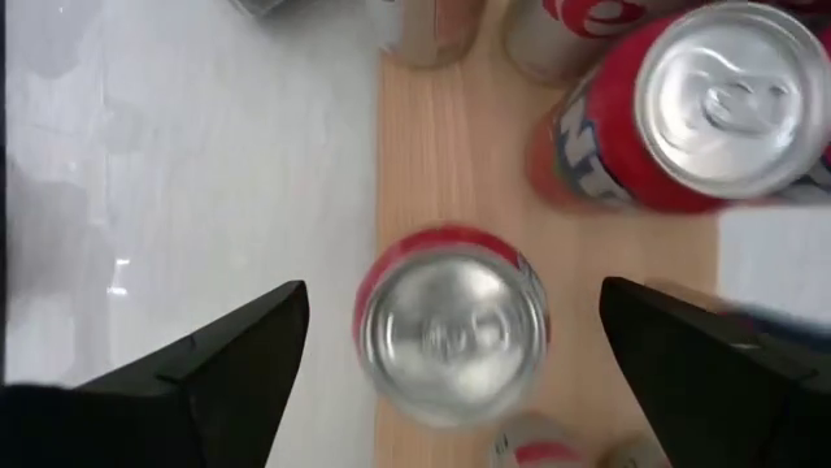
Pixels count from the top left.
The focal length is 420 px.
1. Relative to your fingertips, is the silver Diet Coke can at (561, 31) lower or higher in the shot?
higher
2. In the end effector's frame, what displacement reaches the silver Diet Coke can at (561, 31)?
right 5.2 cm, up 7.4 cm, forward 9.7 cm
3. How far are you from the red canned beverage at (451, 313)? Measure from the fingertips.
1.5 cm
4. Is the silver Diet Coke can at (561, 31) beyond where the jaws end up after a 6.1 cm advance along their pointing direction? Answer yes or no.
yes
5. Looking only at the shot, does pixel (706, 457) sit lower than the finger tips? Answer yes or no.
yes
